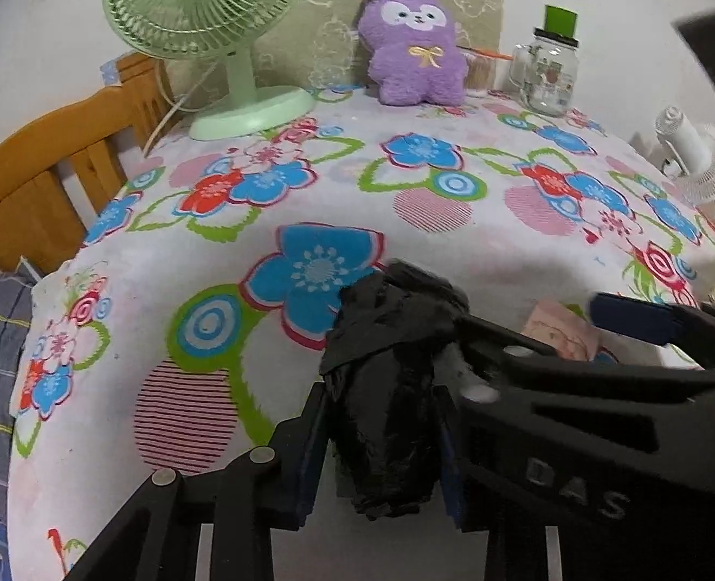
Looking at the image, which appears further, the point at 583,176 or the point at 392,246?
the point at 583,176

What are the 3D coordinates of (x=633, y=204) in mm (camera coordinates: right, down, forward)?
(271, -91, 239)

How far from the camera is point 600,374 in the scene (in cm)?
6.0

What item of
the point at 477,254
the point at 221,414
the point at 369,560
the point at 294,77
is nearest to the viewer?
the point at 369,560

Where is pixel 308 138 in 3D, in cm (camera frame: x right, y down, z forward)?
(-5.2, -15.7, 31.8)

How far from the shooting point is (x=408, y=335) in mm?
104

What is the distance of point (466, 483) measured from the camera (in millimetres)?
66

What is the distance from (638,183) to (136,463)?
0.504 m

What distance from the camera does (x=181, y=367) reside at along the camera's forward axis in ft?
0.479

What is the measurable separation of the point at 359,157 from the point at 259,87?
0.325 meters

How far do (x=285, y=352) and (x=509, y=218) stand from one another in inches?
6.80

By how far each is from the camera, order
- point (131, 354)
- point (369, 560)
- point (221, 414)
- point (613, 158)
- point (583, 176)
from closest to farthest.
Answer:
1. point (369, 560)
2. point (221, 414)
3. point (131, 354)
4. point (583, 176)
5. point (613, 158)

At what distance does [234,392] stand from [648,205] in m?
0.397

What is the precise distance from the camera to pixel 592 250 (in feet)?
0.626

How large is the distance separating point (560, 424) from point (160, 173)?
38.6 centimetres

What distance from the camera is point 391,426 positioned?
0.092 meters

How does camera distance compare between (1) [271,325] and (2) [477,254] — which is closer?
(1) [271,325]

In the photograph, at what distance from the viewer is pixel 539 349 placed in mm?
84

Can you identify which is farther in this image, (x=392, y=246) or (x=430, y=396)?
(x=392, y=246)

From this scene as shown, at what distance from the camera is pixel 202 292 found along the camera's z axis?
0.583 ft

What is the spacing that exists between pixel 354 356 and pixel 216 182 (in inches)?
9.21

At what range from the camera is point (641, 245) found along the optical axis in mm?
196

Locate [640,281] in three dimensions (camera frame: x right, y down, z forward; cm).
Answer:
(19.5, -0.9, 17.0)
